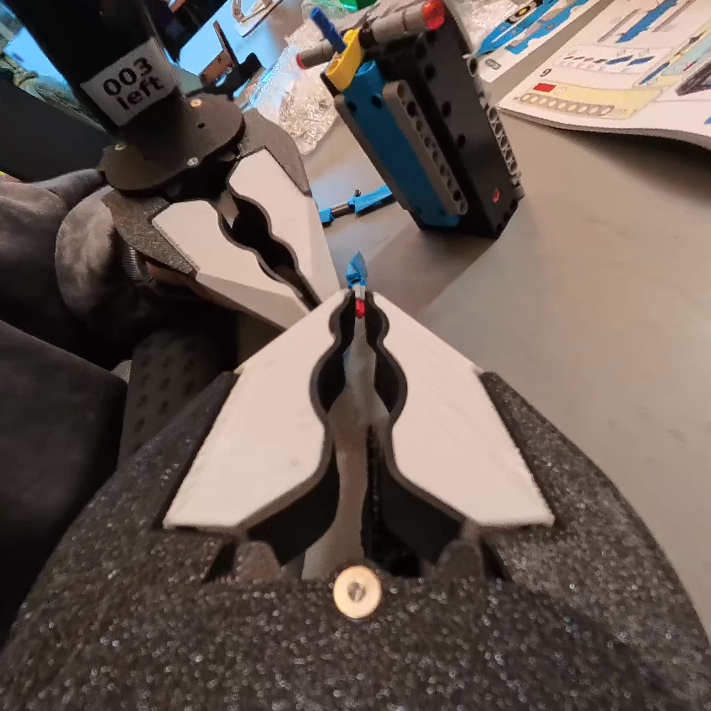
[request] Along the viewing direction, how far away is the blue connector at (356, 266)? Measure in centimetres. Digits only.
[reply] 18.3
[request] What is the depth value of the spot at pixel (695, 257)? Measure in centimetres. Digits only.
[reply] 15.2
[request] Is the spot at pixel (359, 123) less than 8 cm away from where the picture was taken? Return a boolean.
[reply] False
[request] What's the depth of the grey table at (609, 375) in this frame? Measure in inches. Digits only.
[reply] 5.9
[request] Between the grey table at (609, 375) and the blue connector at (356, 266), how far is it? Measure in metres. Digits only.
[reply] 0.112
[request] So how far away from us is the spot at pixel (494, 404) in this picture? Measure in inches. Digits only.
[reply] 3.4
